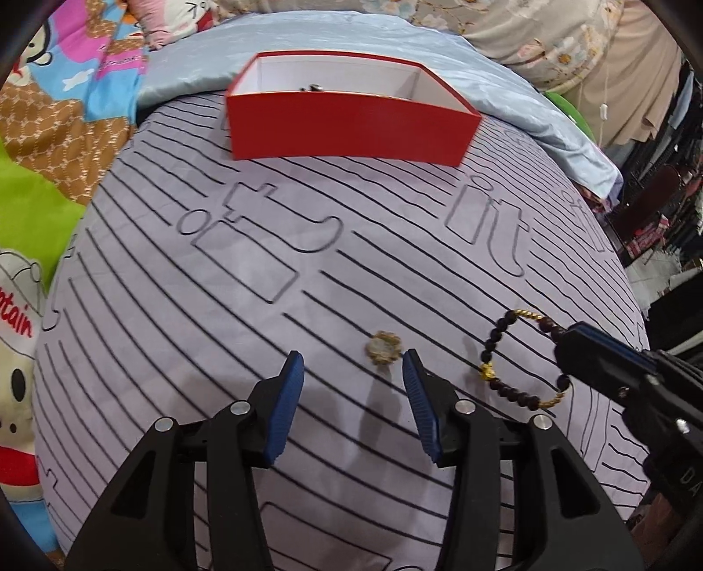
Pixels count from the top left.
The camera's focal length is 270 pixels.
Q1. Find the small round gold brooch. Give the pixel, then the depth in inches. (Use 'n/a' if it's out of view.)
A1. [383, 348], 5.7 in

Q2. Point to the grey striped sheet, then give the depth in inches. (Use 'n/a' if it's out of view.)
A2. [263, 272], 6.4 in

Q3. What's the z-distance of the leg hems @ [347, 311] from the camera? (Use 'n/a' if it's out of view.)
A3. n/a

